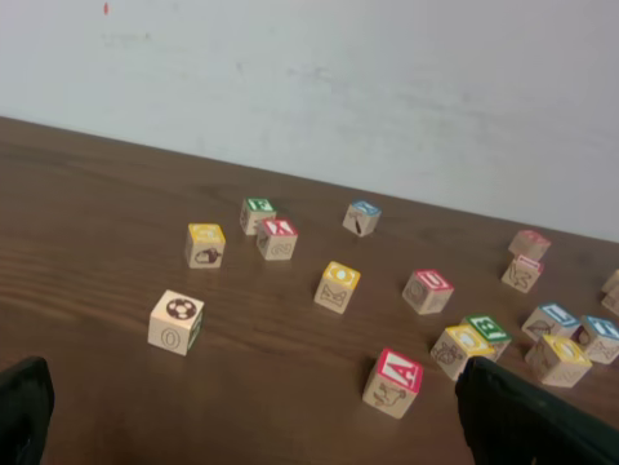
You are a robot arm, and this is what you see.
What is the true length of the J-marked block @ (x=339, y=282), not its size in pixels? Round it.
4 centimeters

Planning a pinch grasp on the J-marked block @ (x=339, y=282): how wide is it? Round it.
3 centimeters

